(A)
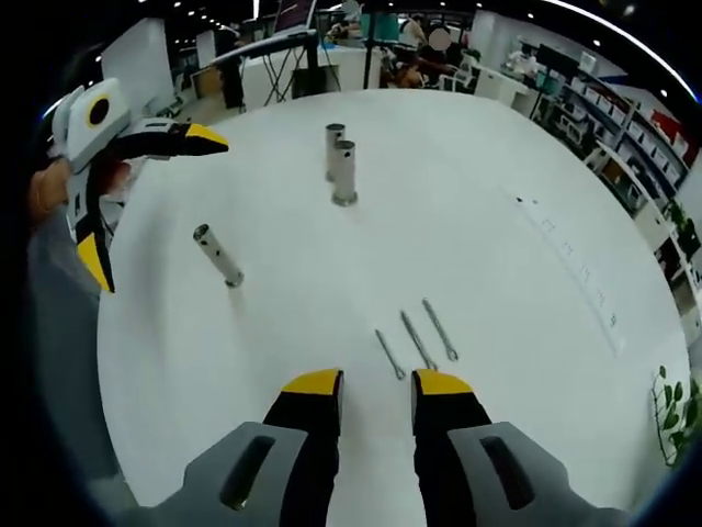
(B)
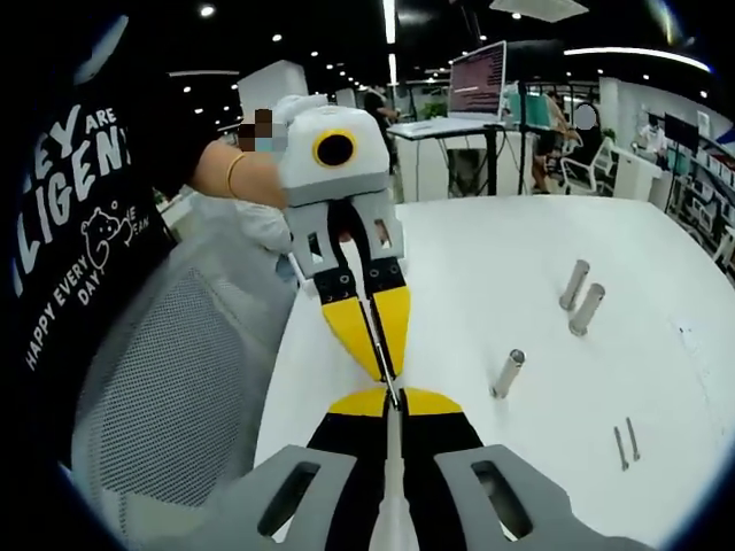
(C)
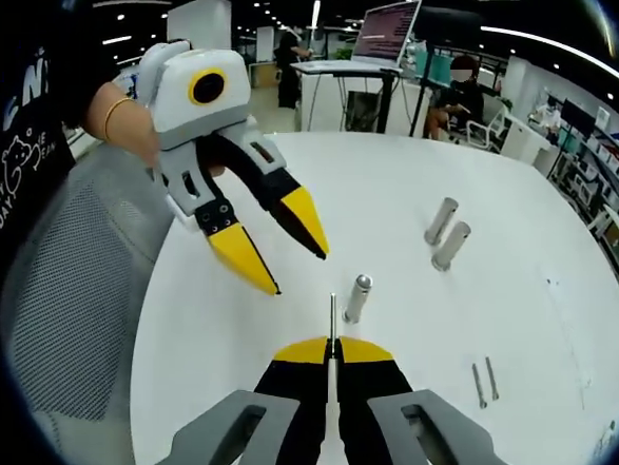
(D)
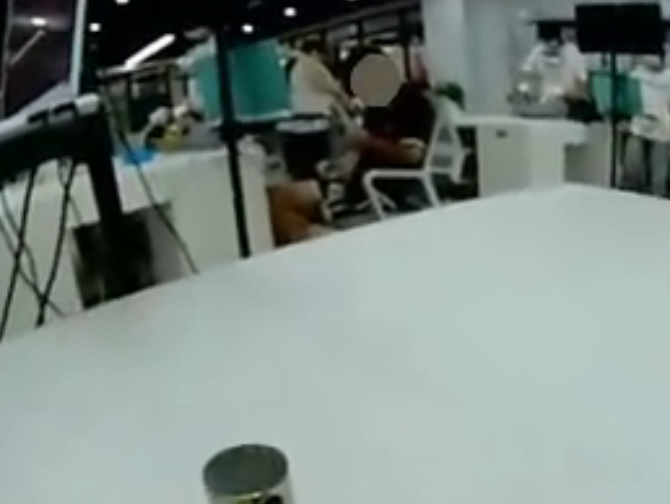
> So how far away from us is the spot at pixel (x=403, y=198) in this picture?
226.6 centimetres
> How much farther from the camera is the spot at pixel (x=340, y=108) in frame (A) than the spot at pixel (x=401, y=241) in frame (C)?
12.0 centimetres
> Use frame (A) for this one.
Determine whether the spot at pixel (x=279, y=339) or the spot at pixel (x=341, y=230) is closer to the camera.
The spot at pixel (x=279, y=339)
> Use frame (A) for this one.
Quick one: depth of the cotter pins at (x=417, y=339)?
15.9 centimetres
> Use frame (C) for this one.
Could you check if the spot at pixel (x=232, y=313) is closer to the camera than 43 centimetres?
Yes
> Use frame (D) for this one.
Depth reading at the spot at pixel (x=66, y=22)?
45.6 centimetres
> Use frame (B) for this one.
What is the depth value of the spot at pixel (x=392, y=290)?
13.2 centimetres
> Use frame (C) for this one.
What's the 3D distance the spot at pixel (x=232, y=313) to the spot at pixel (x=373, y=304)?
13.8 centimetres
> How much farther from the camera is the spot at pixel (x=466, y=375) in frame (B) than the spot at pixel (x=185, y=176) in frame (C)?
7.8 centimetres
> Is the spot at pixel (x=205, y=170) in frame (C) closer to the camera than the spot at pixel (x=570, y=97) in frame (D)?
Yes
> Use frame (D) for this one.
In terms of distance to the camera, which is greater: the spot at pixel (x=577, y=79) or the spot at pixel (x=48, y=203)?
The spot at pixel (x=577, y=79)
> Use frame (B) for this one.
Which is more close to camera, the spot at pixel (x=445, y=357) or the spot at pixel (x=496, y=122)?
The spot at pixel (x=445, y=357)
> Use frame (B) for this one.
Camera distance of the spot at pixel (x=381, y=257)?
14.4 centimetres
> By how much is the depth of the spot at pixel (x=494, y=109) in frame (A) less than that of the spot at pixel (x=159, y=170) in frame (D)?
128.3 centimetres
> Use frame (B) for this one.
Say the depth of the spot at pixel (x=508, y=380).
16.5 centimetres
